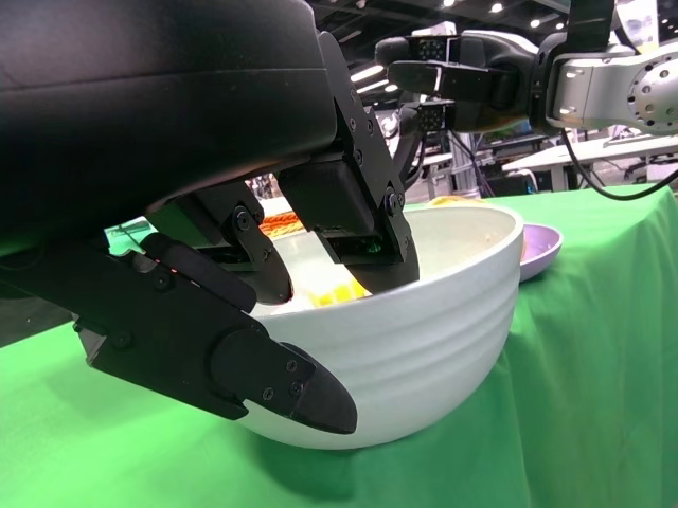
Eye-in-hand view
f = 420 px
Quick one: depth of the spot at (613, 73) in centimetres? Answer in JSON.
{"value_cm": 27.9}
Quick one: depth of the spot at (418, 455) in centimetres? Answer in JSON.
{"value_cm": 21.0}
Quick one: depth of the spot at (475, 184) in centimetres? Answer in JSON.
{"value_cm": 274.8}
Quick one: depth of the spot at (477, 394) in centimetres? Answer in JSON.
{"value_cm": 25.5}
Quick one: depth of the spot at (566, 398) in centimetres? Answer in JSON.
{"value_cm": 29.7}
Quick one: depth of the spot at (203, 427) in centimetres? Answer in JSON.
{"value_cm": 26.6}
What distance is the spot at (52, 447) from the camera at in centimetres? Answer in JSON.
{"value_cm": 28.0}
